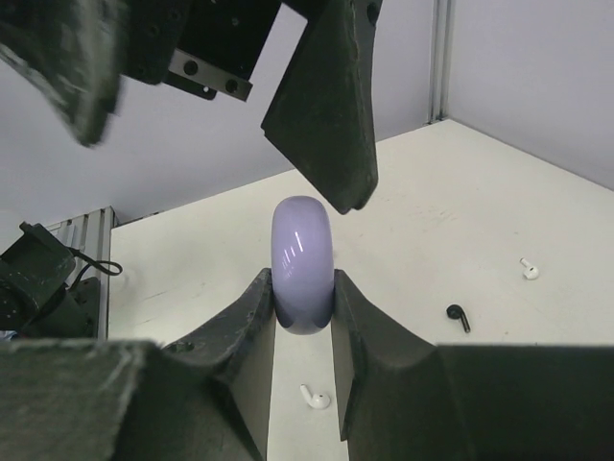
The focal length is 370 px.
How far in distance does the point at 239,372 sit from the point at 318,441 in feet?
0.984

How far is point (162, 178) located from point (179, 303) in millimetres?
334

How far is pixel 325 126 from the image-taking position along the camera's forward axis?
13.5cm

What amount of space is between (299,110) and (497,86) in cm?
68.4

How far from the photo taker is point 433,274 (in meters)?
0.453

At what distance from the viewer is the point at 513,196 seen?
0.553m

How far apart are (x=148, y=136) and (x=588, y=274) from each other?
2.262ft

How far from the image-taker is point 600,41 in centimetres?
50.7

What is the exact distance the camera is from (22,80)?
0.554 meters

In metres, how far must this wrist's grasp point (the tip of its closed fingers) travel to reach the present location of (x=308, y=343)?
0.269

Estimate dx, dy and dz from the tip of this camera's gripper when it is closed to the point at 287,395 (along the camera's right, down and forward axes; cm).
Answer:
(-1.9, 13.7, 20.7)

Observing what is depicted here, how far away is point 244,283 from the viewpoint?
1.589 ft

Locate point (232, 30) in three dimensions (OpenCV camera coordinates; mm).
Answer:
(-32, -86, 158)

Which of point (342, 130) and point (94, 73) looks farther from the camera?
point (342, 130)

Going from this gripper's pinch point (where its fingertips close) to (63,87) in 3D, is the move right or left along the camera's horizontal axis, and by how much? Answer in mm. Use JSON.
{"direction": "left", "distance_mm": 46}

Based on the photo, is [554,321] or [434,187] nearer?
[554,321]

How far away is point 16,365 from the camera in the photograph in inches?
1.29

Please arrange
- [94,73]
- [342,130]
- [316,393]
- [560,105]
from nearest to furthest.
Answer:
[94,73] → [342,130] → [316,393] → [560,105]

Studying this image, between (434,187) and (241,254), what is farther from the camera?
(434,187)

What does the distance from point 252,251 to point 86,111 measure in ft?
1.545

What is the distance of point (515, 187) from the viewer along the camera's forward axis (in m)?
0.570

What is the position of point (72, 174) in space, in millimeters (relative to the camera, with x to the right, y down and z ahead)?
(-416, -104, 651)

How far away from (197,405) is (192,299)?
450mm

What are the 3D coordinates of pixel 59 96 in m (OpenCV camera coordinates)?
(-0.050, -0.027, 0.073)

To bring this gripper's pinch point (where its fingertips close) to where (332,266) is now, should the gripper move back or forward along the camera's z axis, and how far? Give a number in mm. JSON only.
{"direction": "back", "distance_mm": 27}

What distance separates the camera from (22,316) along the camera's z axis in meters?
0.365

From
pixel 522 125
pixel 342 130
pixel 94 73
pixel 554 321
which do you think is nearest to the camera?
pixel 94 73
